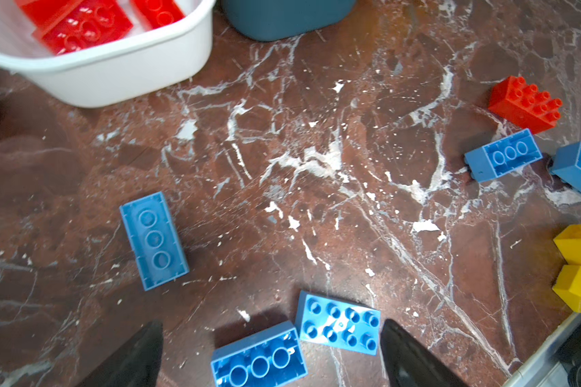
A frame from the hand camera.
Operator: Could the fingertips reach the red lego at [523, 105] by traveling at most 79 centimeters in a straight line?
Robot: Yes.
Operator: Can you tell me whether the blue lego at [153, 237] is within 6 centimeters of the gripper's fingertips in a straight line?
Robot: No.
